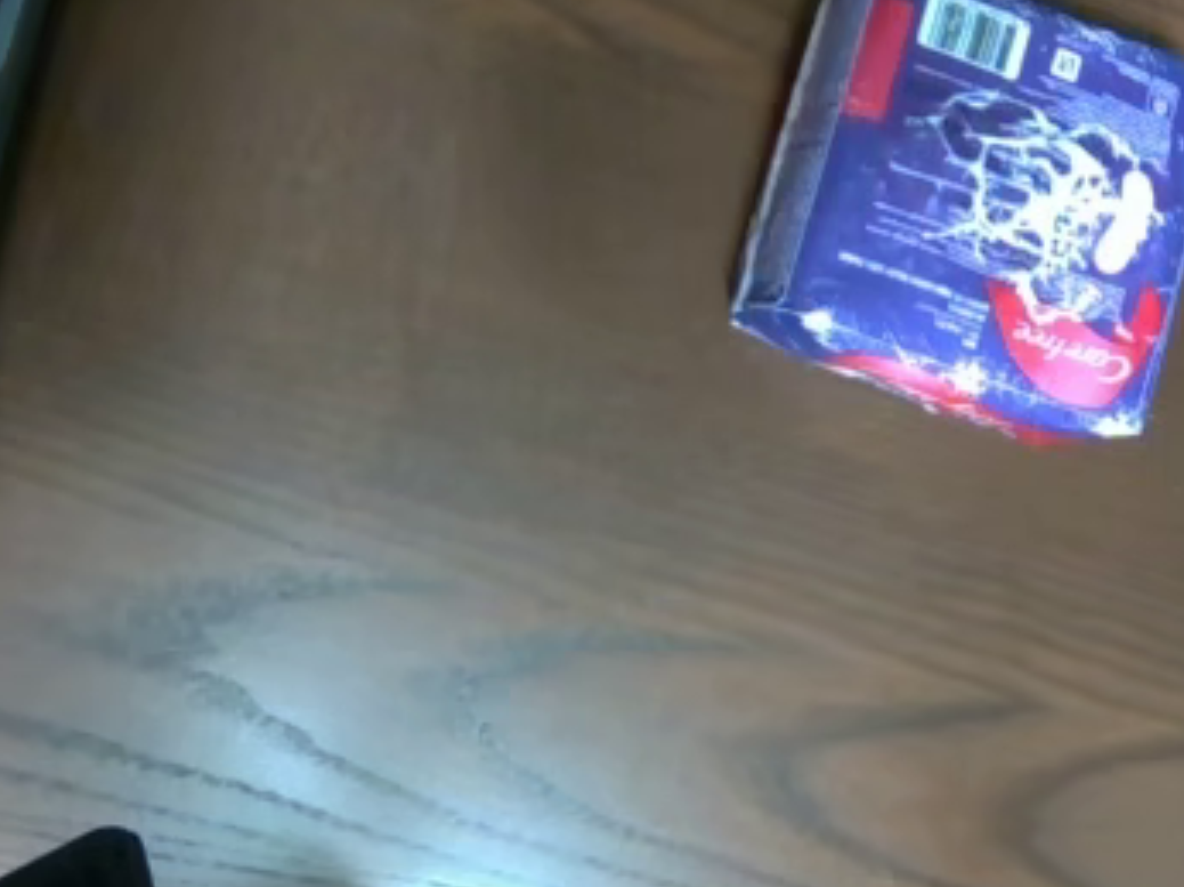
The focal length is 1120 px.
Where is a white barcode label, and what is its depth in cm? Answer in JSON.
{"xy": [966, 32], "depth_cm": 32.7}
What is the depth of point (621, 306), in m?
0.370
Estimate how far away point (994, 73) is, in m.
0.328
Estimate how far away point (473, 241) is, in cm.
36.0
